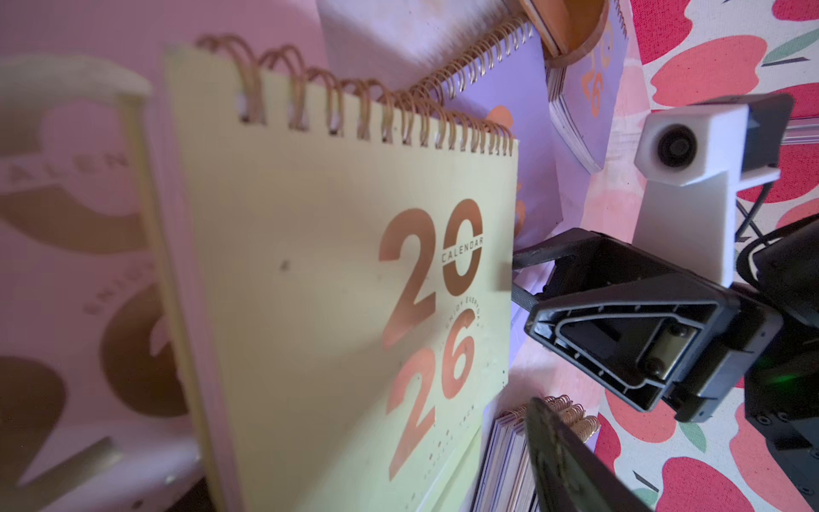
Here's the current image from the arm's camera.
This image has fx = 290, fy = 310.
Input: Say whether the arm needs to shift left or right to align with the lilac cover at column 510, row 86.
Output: Right.
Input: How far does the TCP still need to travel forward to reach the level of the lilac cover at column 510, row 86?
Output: 0.114 meters.
